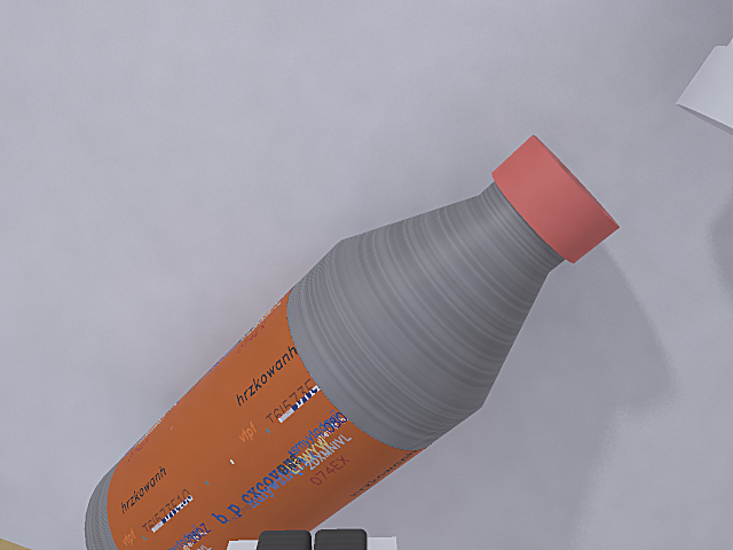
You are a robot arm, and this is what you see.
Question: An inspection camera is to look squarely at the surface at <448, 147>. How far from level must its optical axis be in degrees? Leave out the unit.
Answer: 90

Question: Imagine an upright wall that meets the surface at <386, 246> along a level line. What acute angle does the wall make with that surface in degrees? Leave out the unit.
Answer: 21

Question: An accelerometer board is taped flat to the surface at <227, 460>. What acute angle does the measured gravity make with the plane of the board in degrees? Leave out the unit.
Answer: 65

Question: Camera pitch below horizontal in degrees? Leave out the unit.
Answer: 65

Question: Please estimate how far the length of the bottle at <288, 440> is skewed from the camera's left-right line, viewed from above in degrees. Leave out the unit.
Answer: 47

